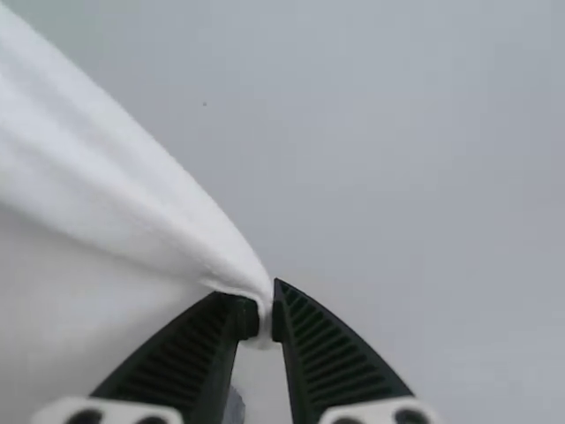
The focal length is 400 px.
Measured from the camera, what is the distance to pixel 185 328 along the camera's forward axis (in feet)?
0.326

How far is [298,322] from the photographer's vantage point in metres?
0.105

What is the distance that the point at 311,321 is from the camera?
0.344 feet

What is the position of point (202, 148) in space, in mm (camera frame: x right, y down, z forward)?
(-68, -49, 303)

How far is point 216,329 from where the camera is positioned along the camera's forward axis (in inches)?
3.98

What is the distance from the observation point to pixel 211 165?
1.006ft

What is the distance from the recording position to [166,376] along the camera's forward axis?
84mm

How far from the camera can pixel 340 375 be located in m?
0.086

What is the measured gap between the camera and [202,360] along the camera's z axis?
91 mm

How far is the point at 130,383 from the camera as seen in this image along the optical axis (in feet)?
0.265
